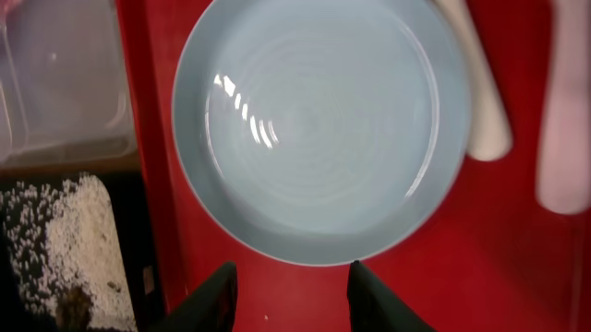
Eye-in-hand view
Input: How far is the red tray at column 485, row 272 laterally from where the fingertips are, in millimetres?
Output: 113 mm to the right
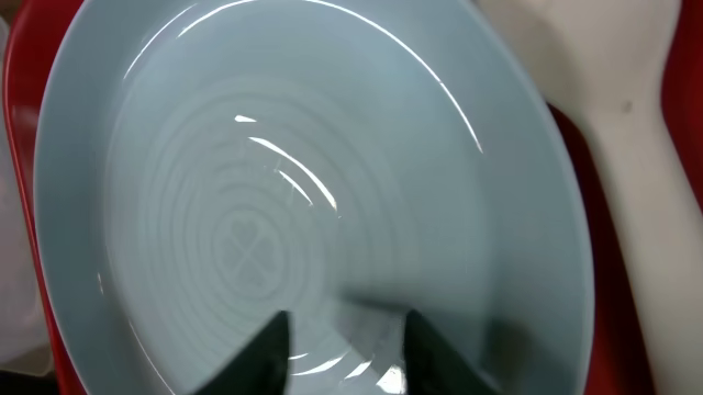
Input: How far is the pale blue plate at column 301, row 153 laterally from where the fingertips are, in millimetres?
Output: 14 mm to the left
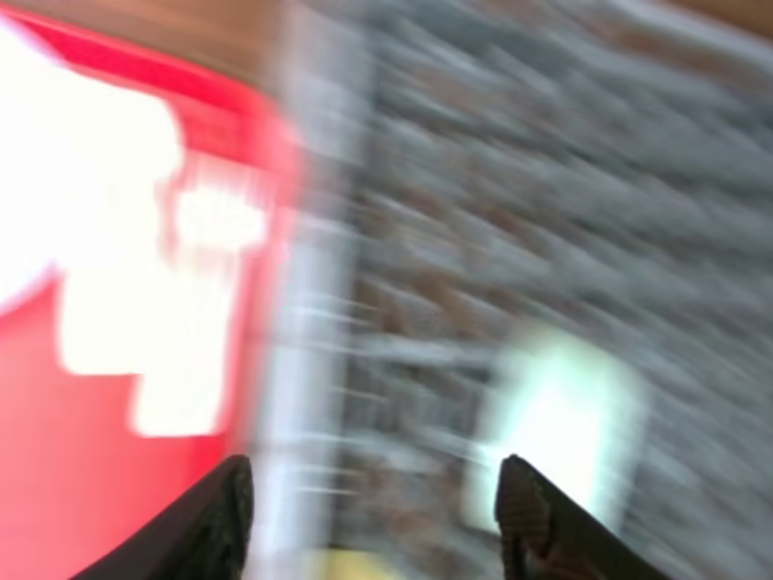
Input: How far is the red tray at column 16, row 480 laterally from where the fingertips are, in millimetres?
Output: 186 mm to the left
